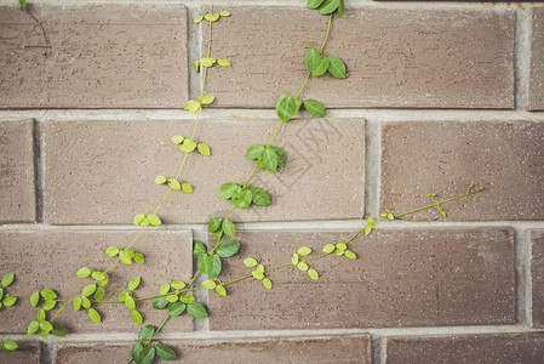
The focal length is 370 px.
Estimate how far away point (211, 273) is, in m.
0.240
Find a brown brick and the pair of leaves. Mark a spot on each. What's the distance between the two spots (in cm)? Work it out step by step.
Brown brick: at (149, 153), depth ≈ 23.9 cm
Pair of leaves: at (324, 64), depth ≈ 23.3 cm
Offset across the image ≈ 12.4 cm
Depth offset = 23.9 - 23.3 = 0.6 cm
Total distance = √(offset across the image² + depth offset²) = √(12.4² + 0.6²) = 12.4 cm
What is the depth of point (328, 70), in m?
0.239
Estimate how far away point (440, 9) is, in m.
0.240
